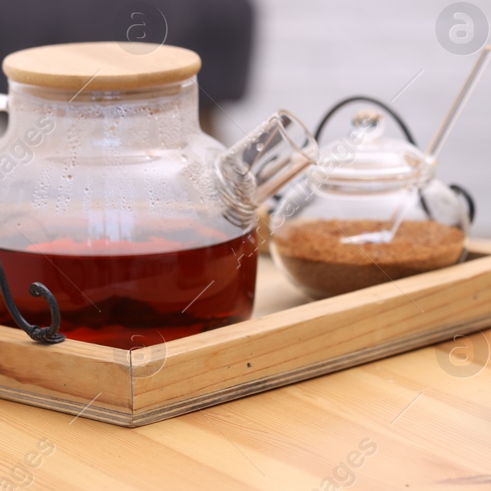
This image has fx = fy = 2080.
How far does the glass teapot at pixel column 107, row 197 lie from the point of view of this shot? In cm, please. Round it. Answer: It's about 89 cm away.
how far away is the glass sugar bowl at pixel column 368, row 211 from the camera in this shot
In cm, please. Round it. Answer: I'd estimate 100 cm.
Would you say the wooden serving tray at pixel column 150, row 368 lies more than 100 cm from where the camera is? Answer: no
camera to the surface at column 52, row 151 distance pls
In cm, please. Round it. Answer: 90 cm.
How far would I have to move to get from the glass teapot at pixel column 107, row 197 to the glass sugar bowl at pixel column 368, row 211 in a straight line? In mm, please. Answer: That's roughly 158 mm.
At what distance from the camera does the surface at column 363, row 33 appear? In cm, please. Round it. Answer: Its depth is about 238 cm.
